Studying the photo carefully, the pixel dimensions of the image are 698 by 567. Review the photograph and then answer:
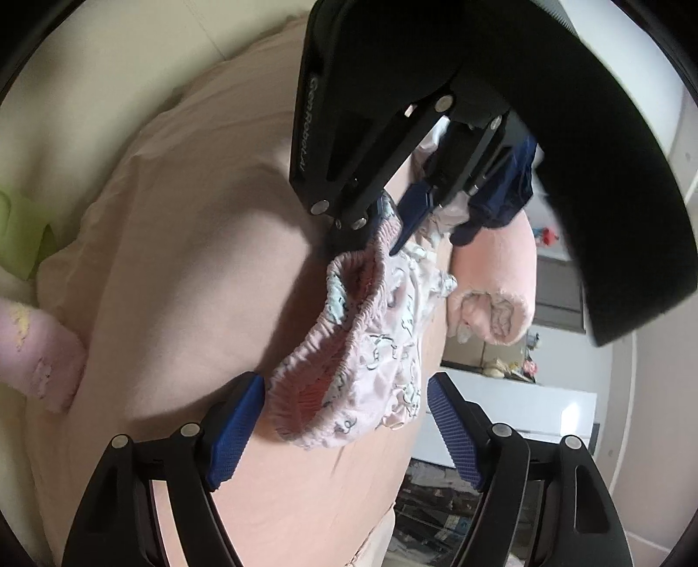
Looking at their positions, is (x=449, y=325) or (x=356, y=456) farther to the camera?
(x=449, y=325)

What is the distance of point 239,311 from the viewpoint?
9.8 centimetres

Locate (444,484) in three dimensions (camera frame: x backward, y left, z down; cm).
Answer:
(-168.0, -73.1, 136.9)

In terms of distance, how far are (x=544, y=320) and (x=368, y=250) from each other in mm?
3014

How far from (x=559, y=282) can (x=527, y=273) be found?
2308mm

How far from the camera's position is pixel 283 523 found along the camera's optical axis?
0.488 feet

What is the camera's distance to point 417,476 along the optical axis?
5.820 ft

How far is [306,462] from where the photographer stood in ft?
0.556

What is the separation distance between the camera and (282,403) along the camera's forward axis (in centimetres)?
11.2

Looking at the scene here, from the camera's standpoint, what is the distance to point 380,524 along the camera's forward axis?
0.835 m

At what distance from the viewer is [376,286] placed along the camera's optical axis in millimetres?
123

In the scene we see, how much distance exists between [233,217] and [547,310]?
3.145m

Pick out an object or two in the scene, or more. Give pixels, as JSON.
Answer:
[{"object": "rolled pink towel", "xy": [492, 301]}, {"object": "waistband", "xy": [331, 348]}, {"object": "pink patterned roll", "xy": [34, 348]}]

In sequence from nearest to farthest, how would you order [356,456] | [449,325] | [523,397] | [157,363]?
[157,363] < [356,456] < [449,325] < [523,397]

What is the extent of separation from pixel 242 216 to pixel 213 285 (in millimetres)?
28

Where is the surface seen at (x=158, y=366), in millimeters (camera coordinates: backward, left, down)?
(-69, 60, 19)

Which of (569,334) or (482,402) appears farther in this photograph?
(569,334)

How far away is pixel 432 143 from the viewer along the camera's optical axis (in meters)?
0.253
